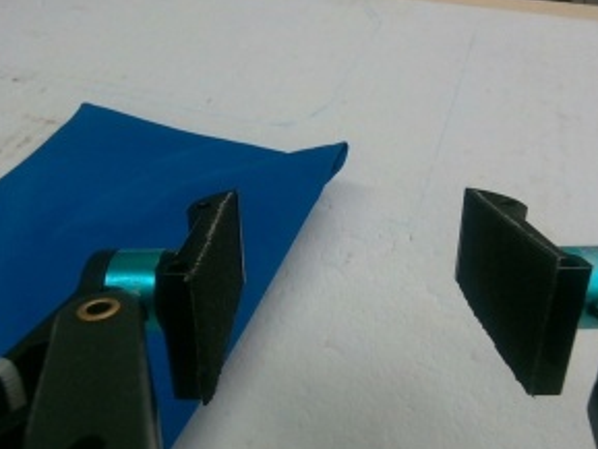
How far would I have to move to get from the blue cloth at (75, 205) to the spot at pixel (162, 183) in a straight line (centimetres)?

4.5 cm

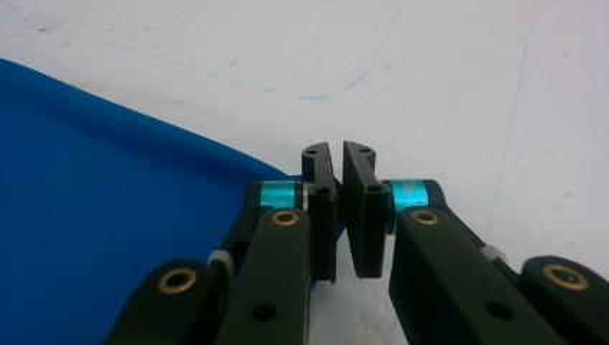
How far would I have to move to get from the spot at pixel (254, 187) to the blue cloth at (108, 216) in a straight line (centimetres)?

8.0 cm

